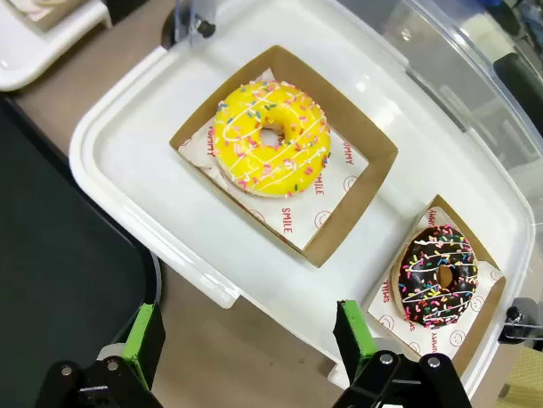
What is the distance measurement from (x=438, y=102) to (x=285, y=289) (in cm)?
25.9

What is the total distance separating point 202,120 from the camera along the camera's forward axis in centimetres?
24.0

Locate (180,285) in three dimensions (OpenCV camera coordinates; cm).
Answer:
(-7.1, 6.3, 23.7)

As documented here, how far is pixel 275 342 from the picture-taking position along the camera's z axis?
0.811ft

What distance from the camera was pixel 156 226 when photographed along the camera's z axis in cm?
21.8

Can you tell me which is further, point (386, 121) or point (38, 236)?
point (386, 121)

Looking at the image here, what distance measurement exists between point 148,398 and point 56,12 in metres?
0.34

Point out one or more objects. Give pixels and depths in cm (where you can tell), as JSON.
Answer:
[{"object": "chocolate sprinkled donut", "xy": [441, 274], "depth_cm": 25.7}, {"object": "yellow-iced donut", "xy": [271, 136]}]

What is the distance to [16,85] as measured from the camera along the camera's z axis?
20.5cm

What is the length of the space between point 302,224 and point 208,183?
8.3 cm

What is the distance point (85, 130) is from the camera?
0.21 m

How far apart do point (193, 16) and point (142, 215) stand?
153mm

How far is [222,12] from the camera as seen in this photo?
258 millimetres

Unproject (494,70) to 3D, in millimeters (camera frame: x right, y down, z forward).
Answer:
(89, -53, 99)

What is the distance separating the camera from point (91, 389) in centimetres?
7.6

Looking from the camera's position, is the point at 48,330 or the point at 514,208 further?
the point at 514,208

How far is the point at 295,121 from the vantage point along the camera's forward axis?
0.780 ft

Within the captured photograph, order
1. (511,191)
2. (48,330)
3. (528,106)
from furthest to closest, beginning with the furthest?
(511,191), (48,330), (528,106)
